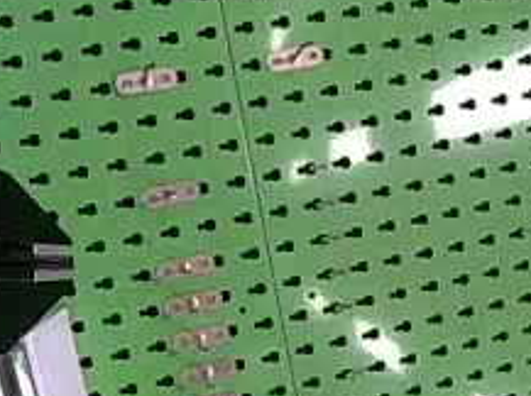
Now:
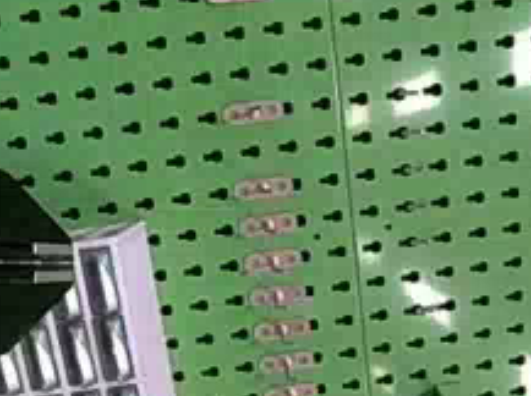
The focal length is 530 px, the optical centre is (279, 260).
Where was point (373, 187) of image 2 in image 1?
[293, 257]
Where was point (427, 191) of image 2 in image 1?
[345, 258]
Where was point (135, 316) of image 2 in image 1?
out of view
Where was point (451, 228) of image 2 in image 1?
[372, 291]
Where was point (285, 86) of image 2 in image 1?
[200, 168]
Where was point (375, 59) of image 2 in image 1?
[285, 138]
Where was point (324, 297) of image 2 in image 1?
[254, 369]
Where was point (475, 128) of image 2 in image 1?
[385, 195]
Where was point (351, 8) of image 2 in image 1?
[257, 92]
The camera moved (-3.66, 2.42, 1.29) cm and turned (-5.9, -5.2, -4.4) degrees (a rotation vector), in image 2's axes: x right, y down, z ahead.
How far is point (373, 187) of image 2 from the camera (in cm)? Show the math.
In image 1: (293, 257)
Lens distortion: small
Corrected for the turn = (293, 257) rotated by (5.9, 5.2, 4.4) degrees = (344, 205)
Shift in x = 344 − 373 = -29 px
Pixels from centre = 344 − 279 = 65 px
Depth = (focal length × move right − pixels from centre × move ahead) ÷ shift = (530 × (-3.66) − 65 × 1.29) ÷ (-29) = (-1939.8 − 83.85) ÷ (-29) = -2023.65 ÷ (-29) = 69.8 cm
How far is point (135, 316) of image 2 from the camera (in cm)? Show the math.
In image 1: out of view, so can't triangulate
Depth by eye ≈ 59.3 cm
